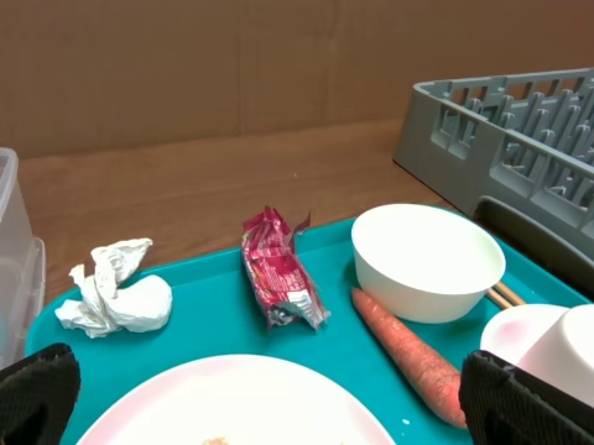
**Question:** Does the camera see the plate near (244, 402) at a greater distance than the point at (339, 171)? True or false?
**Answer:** False.

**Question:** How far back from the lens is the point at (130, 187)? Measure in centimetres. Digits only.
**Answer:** 48.0

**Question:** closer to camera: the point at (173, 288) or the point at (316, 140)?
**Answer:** point at (173, 288)

